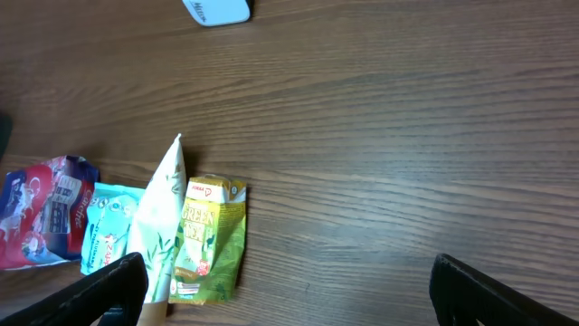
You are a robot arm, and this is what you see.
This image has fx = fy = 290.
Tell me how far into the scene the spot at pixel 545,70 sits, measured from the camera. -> roughly 11.2 inches
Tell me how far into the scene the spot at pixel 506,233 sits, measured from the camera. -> roughly 10.2 inches
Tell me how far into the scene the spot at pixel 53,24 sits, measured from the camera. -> roughly 22.2 inches
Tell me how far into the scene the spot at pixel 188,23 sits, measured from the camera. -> roughly 17.8 inches
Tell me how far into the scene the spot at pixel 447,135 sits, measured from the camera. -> roughly 11.6 inches
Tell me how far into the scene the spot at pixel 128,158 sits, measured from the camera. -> roughly 16.4 inches
